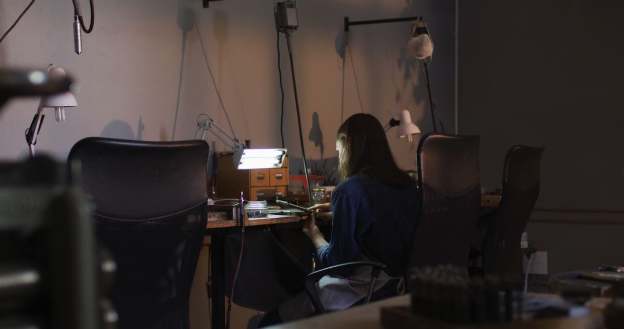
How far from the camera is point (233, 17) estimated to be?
3322 mm

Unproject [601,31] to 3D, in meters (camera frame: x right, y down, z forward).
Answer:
(2.08, -0.96, 4.34)

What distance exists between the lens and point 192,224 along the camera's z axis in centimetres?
168

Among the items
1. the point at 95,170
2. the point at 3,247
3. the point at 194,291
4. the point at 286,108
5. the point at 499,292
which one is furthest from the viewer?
the point at 286,108

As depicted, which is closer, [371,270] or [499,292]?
[499,292]

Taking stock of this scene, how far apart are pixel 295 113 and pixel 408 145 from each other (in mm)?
1306

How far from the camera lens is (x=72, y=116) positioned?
2564mm

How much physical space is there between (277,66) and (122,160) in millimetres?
2191

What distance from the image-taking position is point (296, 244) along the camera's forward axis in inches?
121

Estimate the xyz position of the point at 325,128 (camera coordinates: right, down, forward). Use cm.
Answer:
(8, -23, 391)

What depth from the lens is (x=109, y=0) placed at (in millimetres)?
2713

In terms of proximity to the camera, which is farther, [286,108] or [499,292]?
[286,108]

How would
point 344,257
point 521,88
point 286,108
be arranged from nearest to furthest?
point 344,257 → point 286,108 → point 521,88

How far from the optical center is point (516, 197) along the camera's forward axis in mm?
2512

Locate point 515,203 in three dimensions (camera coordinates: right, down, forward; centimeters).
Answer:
(85, 16, 251)

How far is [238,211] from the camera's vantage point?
239 centimetres

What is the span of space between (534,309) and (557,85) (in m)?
4.17

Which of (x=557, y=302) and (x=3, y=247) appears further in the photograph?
(x=557, y=302)

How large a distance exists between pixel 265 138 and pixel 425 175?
5.27 ft

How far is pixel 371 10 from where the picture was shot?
437cm

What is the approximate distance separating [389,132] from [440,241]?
2.38 m

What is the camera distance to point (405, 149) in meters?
4.62

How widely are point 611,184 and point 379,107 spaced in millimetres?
1725
